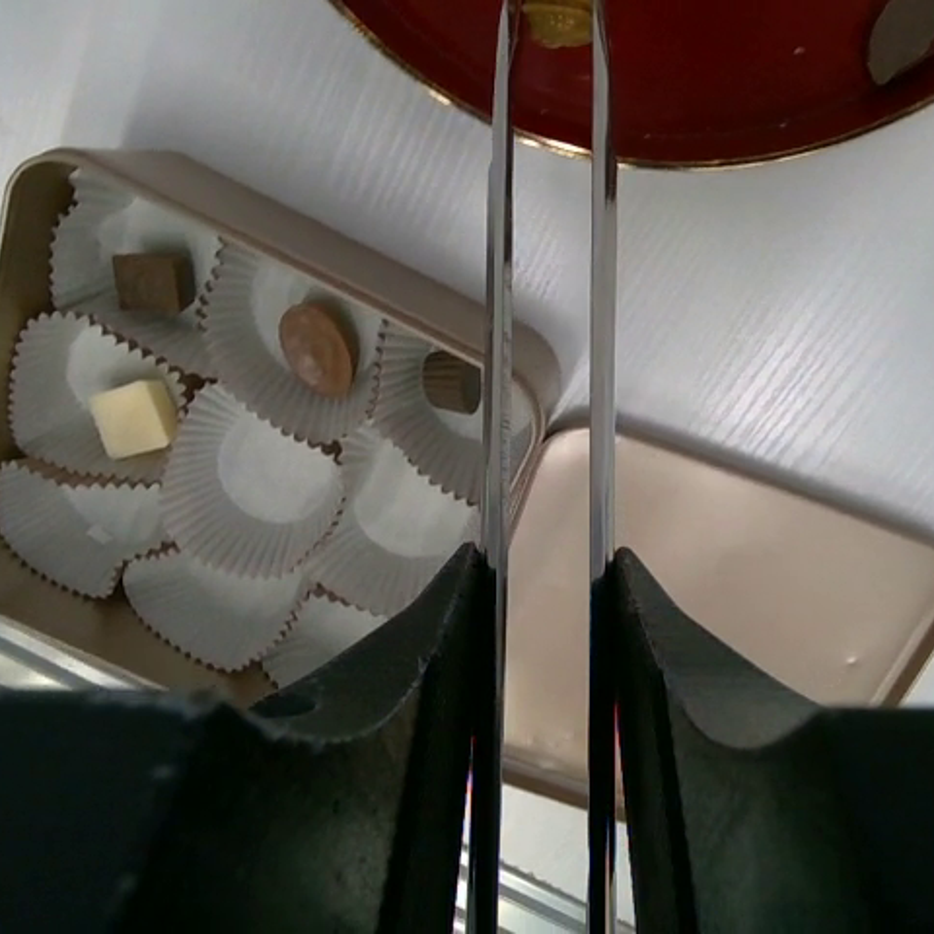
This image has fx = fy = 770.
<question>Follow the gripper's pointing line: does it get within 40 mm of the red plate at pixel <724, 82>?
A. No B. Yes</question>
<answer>A</answer>
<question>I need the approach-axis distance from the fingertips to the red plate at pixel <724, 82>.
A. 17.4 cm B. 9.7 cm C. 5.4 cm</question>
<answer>A</answer>
